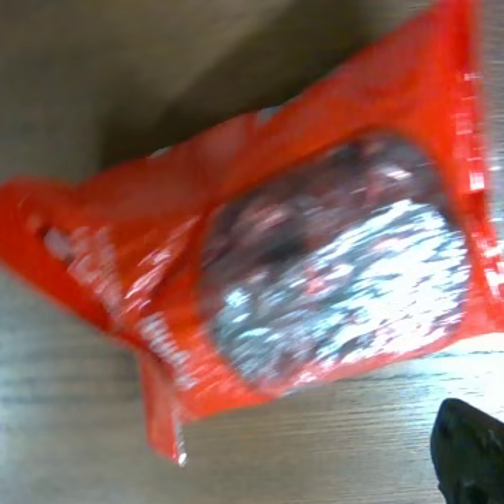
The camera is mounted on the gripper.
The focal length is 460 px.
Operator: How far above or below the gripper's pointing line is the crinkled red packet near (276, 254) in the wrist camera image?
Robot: up by 1.8 cm
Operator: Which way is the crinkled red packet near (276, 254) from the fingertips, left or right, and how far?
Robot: right by 1.9 cm
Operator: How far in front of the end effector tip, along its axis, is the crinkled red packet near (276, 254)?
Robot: approx. 4.4 cm
